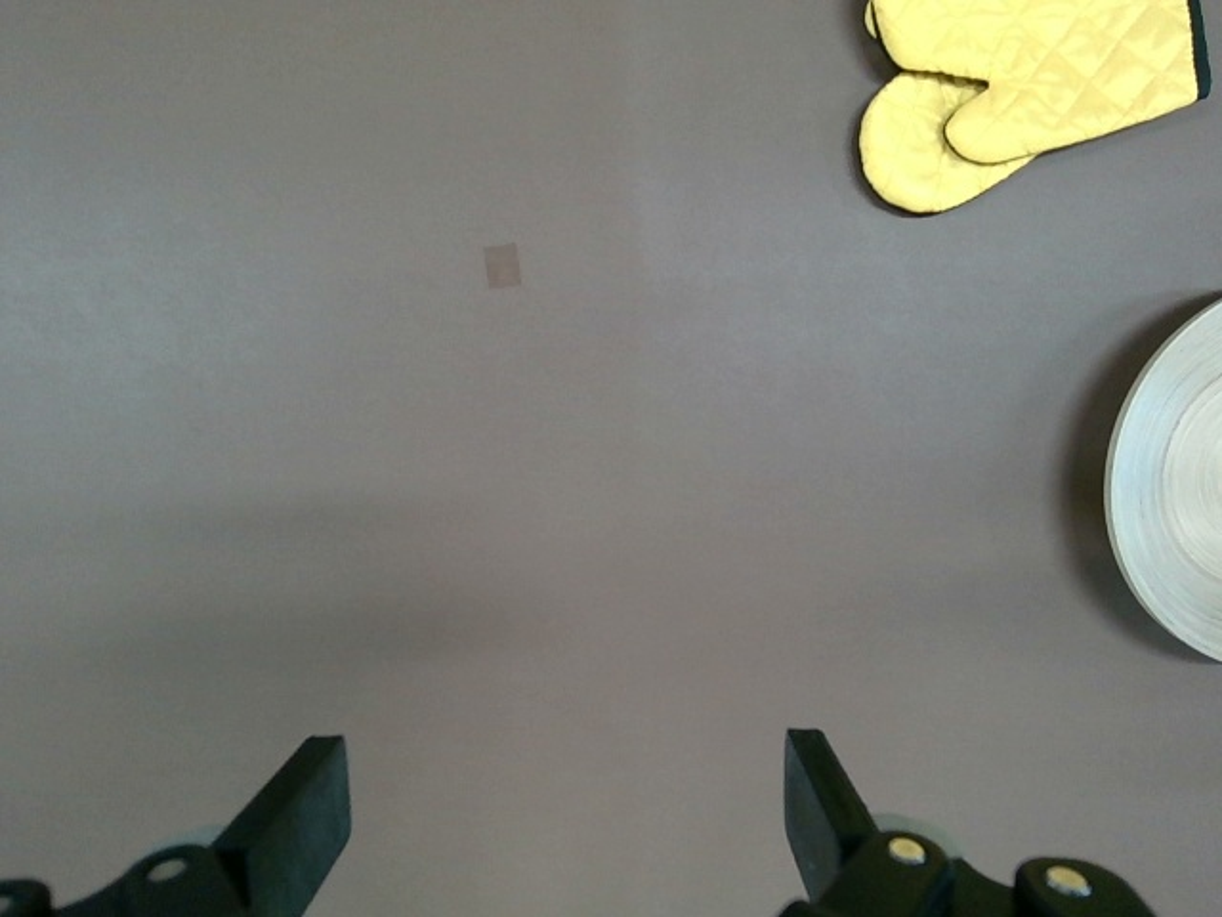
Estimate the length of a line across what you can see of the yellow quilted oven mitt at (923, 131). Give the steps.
Physical size ≈ 9.9 cm
Opposite edges: (889, 83), (969, 197)
Apparent size = √((969 − 889)² + (197 − 83)²) = 139 px
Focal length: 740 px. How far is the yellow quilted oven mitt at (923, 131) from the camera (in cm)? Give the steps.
Distance from the camera = focal length × physical size / apparent size = 740 × 9.9 / 139 = 52.7 cm
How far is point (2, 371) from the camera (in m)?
0.527
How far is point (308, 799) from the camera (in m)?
0.131
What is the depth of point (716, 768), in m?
0.589
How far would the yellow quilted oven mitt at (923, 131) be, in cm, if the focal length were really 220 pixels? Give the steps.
Distance from the camera = focal length × physical size / apparent size = 220 × 9.9 / 139 = 15.7 cm
